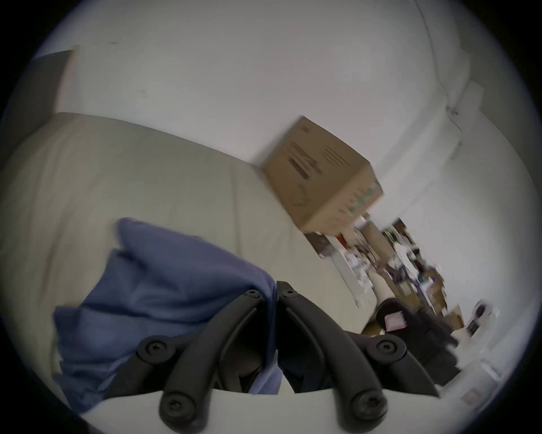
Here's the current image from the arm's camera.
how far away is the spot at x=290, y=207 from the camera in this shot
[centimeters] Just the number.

86.9

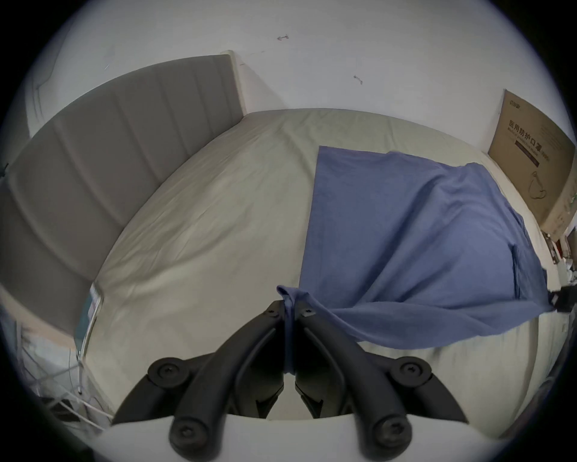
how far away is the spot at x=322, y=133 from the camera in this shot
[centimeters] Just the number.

44.1

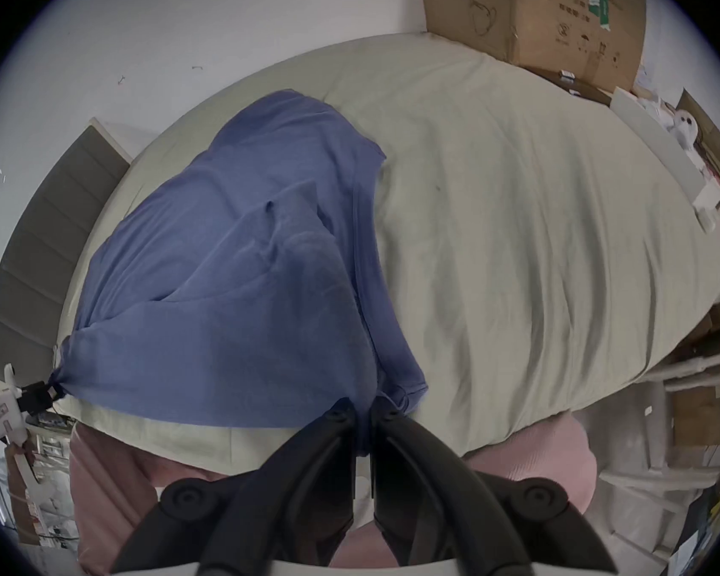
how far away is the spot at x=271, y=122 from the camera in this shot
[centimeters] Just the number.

26.9

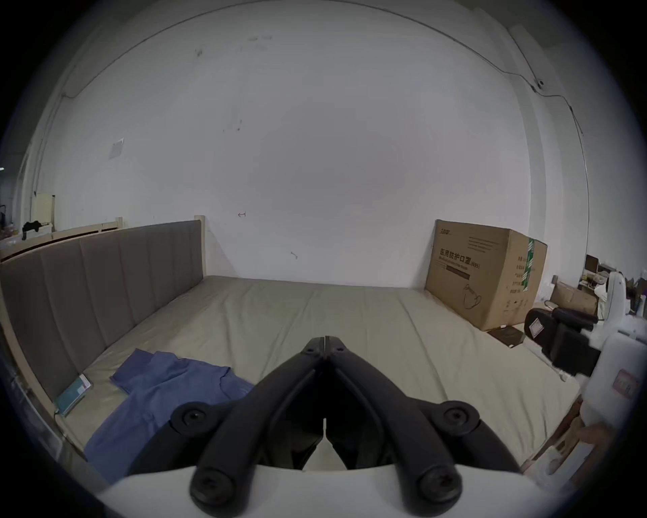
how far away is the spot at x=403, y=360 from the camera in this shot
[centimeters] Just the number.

51.6

